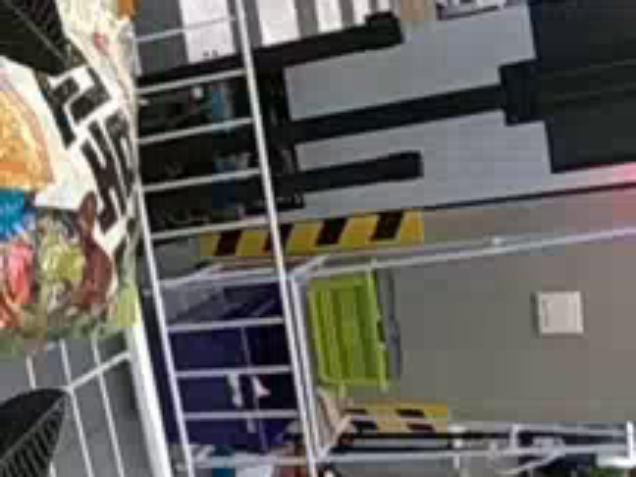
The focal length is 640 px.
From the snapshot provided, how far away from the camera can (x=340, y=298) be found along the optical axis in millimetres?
1768

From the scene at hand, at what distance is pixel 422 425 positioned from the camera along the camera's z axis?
207.9 cm

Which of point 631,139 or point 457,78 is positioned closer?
point 631,139

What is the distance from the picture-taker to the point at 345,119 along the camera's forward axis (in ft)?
4.035

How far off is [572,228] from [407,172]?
0.670 metres

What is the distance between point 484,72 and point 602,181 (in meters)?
0.471

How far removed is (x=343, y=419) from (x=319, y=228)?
0.615 m

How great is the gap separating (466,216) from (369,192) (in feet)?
1.016

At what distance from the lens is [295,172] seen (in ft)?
5.138

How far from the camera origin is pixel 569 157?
1.227m

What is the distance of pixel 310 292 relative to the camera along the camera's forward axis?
5.855ft

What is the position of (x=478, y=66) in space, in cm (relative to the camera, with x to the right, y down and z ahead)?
(46.0, -49.4, 181.9)

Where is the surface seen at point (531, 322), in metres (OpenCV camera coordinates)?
(0.642, 0.252, 1.919)

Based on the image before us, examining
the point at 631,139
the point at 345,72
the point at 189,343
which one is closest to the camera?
the point at 631,139

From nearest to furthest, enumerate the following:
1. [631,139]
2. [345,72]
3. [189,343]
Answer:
[631,139]
[189,343]
[345,72]

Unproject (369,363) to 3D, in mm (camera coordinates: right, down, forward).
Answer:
(143, 348, 1784)

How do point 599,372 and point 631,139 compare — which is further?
point 599,372

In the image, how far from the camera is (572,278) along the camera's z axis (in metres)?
1.874

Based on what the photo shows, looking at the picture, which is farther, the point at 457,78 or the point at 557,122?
the point at 457,78

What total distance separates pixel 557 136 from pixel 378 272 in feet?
2.373

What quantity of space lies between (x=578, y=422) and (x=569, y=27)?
1239mm

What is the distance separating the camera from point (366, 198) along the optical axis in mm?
2031

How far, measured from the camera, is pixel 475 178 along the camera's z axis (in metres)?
1.890
